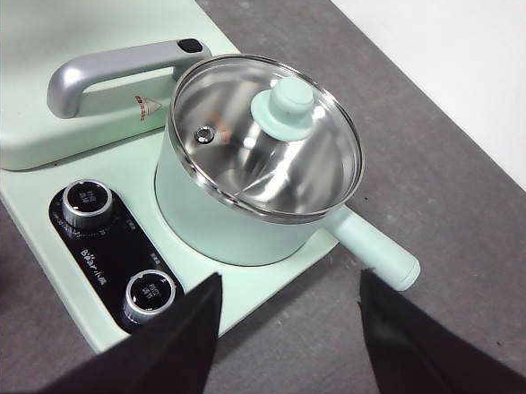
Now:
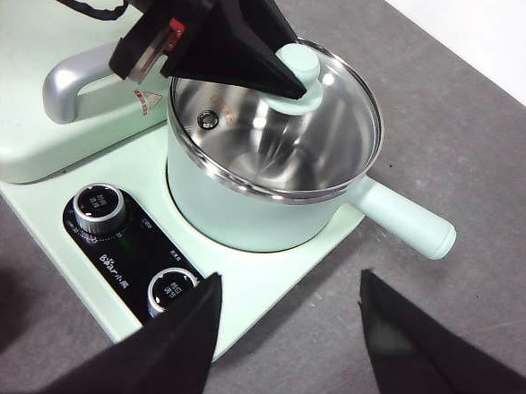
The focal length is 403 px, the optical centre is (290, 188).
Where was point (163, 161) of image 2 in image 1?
[153, 167]
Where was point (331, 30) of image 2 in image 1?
[323, 65]
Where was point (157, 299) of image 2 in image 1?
[134, 298]
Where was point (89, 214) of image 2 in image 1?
[76, 208]
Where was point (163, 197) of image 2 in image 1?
[149, 201]
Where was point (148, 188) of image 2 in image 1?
[136, 190]
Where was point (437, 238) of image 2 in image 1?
[403, 271]
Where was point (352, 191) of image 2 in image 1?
[330, 217]
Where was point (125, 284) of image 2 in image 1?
[103, 280]
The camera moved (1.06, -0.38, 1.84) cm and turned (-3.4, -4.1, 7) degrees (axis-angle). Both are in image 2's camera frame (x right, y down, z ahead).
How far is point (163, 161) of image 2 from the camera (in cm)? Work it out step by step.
Match in image 1: (153, 167)
Lens distortion: small
Without the rotation = (153, 167) rotated by (3.4, 4.1, -7) degrees = (181, 159)
Shift in x = 181 - 163 = 18 px
Pixels from centre = 181 - 290 = -109 px
Depth = (focal length * move right - pixels from centre * move ahead) / shift = (403 * 1.06 - (-109) * 1.84) / 18 = (427.18 - (-200.56)) / 18 = 627.74 / 18 = 34.9 cm
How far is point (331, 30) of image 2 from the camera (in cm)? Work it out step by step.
Match in image 1: (323, 65)
Lens distortion: small
Without the rotation = (323, 65) rotated by (3.4, 4.1, -7) degrees = (336, 32)
Shift in x = 336 - 331 = 5 px, too small to triangulate
Estimated depth ≈ 60.8 cm
